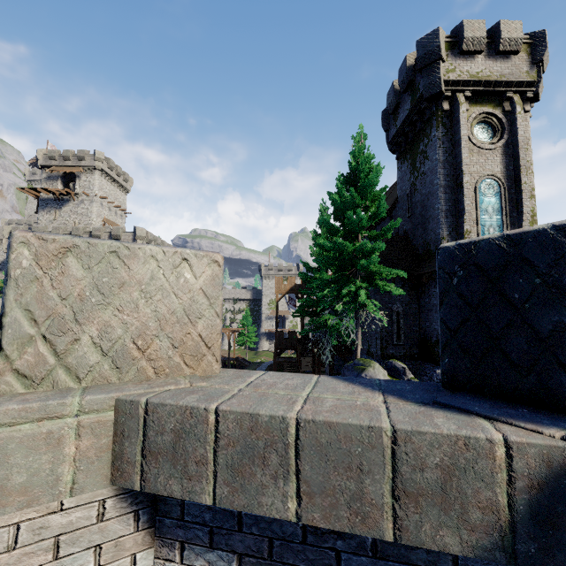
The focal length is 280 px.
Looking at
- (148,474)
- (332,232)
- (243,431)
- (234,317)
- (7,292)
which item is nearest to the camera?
(243,431)

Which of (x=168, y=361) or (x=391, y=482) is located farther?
(x=168, y=361)

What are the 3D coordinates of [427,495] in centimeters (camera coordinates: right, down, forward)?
(64, 93, 124)

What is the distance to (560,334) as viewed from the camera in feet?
4.75

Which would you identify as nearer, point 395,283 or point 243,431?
point 243,431

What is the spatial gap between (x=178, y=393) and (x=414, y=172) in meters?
22.5

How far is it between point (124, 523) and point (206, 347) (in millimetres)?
1137

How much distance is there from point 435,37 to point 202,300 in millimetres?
22607

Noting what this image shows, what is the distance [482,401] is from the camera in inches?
62.9

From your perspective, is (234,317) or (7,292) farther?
(234,317)

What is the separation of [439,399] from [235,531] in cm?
142

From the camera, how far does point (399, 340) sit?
61.6 feet

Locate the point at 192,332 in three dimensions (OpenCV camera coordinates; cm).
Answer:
(-71, 39, 221)

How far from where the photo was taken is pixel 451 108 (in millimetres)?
17469

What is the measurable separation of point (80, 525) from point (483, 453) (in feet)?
6.93

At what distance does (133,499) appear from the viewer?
1.72m

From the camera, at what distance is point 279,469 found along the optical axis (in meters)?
1.41

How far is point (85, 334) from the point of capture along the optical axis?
187 centimetres

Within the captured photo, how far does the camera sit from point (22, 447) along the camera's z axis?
1473 millimetres

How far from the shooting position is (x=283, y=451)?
142cm

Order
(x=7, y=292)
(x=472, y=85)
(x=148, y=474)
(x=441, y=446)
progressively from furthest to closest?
(x=472, y=85)
(x=7, y=292)
(x=148, y=474)
(x=441, y=446)

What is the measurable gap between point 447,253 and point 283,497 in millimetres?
1797

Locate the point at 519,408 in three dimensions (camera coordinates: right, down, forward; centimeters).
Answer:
(125, 66, 150)
